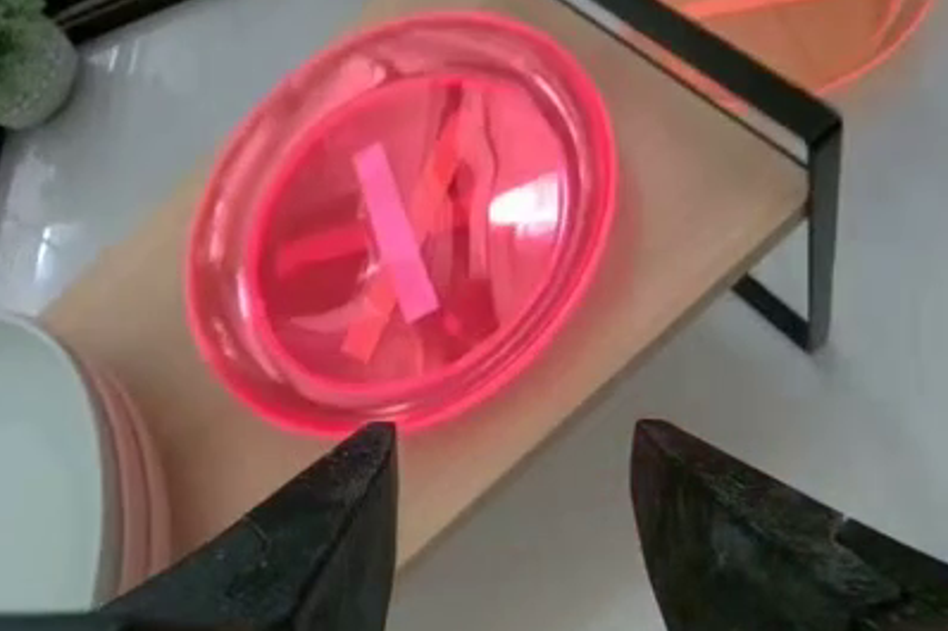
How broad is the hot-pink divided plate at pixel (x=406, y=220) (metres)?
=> 0.156 meters
